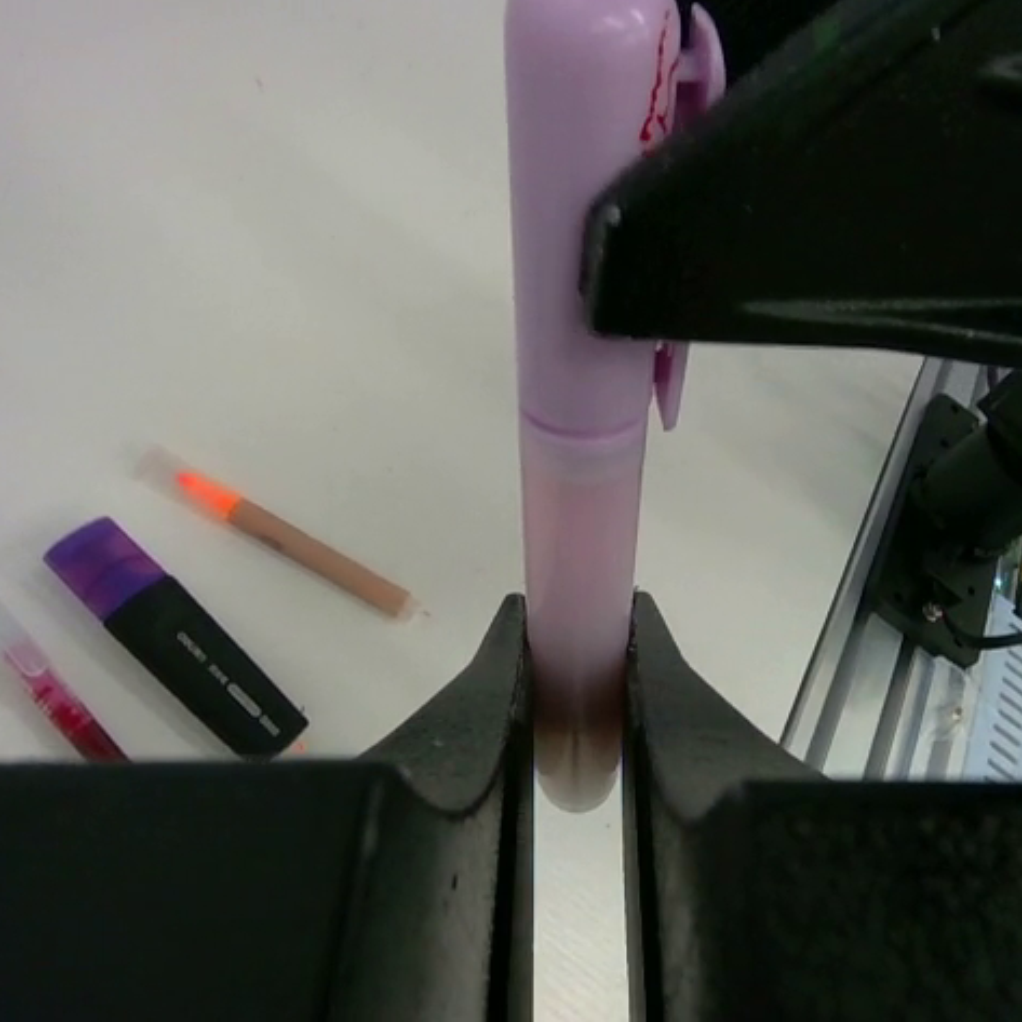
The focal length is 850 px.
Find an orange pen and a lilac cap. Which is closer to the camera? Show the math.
Orange pen: at (227, 504), depth: about 32.7 cm
Lilac cap: at (98, 562), depth: about 29.0 cm
Comparison: 29.0 < 32.7
Closer: lilac cap
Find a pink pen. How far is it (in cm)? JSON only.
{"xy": [599, 65], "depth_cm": 6.4}
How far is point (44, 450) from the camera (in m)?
0.316
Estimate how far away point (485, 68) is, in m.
0.565
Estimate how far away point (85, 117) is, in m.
0.406
